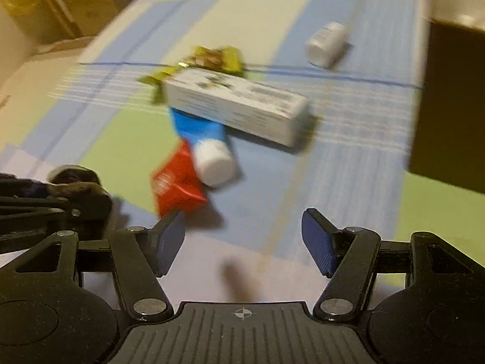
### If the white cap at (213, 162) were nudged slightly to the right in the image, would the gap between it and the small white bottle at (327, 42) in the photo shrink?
Yes.

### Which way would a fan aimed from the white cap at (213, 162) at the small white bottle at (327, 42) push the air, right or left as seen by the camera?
Right.

